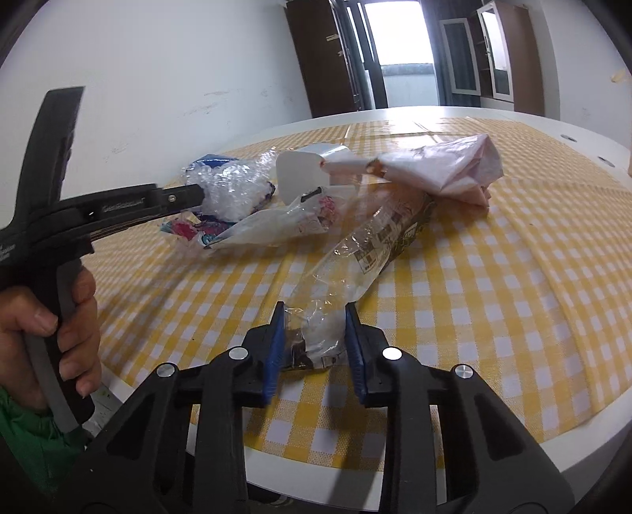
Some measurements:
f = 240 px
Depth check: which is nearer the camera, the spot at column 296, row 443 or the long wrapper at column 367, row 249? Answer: The spot at column 296, row 443.
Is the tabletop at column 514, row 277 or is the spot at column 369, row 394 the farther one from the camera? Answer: The tabletop at column 514, row 277.
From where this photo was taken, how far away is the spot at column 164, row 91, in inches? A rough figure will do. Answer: 25 inches.
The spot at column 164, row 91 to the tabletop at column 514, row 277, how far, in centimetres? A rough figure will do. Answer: 108 centimetres.
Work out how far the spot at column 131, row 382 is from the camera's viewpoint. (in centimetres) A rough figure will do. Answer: 12 centimetres.
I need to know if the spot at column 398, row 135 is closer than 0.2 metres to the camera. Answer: No.
